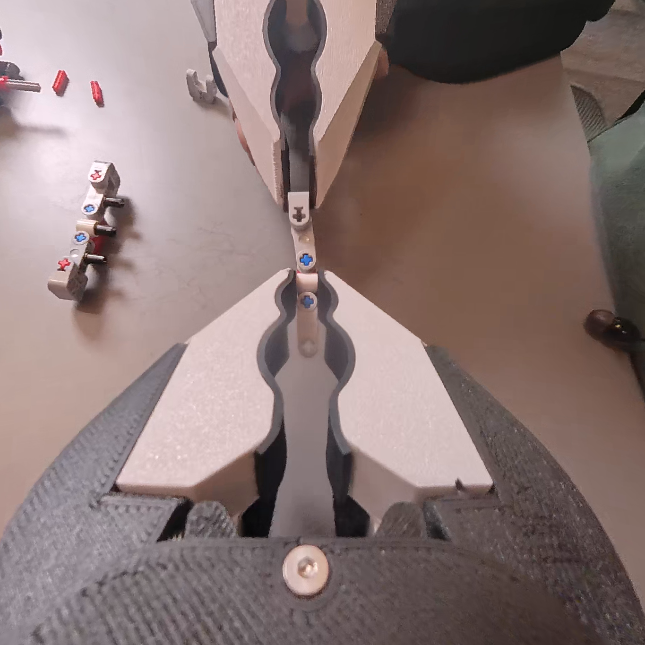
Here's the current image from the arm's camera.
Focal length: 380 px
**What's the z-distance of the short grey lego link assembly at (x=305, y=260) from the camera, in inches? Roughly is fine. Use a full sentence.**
From the viewpoint of this photo, the short grey lego link assembly at (x=305, y=260) is 6 in away.

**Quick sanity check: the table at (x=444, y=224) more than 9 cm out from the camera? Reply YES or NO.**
YES.

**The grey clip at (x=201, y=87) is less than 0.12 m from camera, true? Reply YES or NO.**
NO.

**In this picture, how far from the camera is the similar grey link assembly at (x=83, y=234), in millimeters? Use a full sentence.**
The camera sees the similar grey link assembly at (x=83, y=234) at a depth of 169 mm.

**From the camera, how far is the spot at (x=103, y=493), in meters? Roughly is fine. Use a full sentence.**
The spot at (x=103, y=493) has a depth from the camera of 0.06 m.

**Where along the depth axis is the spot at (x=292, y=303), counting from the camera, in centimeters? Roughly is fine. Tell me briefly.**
The depth of the spot at (x=292, y=303) is 13 cm.

